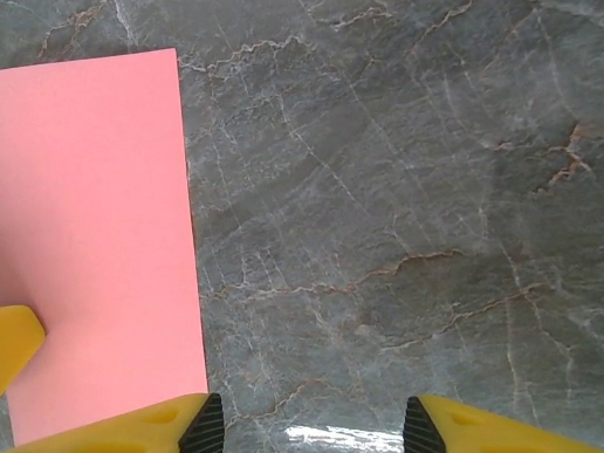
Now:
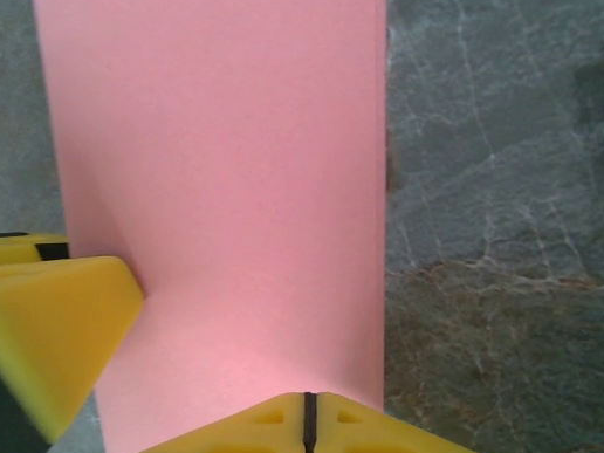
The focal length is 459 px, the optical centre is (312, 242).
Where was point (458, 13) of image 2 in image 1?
[216, 155]
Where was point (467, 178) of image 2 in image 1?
[231, 239]
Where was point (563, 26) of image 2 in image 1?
[259, 163]
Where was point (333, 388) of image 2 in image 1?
[176, 380]
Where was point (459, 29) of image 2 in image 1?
[218, 163]
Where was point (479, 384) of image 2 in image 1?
[252, 357]
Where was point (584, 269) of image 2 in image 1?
[286, 282]
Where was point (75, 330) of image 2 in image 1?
out of view
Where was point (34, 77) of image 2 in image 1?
out of view
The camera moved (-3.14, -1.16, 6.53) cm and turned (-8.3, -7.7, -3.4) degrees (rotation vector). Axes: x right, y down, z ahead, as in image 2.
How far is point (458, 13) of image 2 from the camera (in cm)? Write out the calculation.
In image 1: (216, 155)
Lens distortion: small
Without the rotation = (216, 155) rotated by (8.3, 7.7, 3.4) degrees = (284, 82)
Parallax in x = 284 - 458 = -174 px
Pixels from centre = 284 - 312 = -28 px
Depth = (focal length * move right - pixels from centre * move ahead) / parallax = (459 * (-3.14) - (-28) * 6.53) / (-174) = (-1441.26 - (-182.84)) / (-174) = -1258.42 / (-174) = 7.2 cm
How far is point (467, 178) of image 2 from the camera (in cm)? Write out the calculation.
In image 1: (231, 239)
Lens distortion: small
Without the rotation = (231, 239) rotated by (8.3, 7.7, 3.4) degrees = (295, 169)
Parallax in x = 295 - 467 = -172 px
Pixels from centre = 295 - 312 = -17 px
Depth = (focal length * move right - pixels from centre * move ahead) / parallax = (459 * (-3.14) - (-17) * 6.53) / (-172) = (-1441.26 - (-111.01)) / (-172) = -1330.25 / (-172) = 7.7 cm
